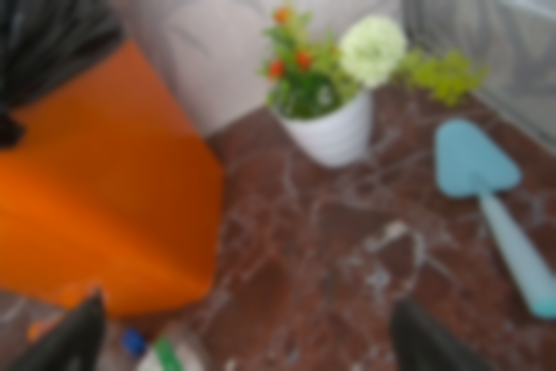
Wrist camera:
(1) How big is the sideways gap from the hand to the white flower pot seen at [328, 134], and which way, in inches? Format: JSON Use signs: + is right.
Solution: {"right_in": 4.2}
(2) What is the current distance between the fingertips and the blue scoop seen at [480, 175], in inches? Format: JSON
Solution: {"value_in": 13.7}
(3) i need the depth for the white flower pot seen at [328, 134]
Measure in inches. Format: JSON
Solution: {"value_in": 13.9}
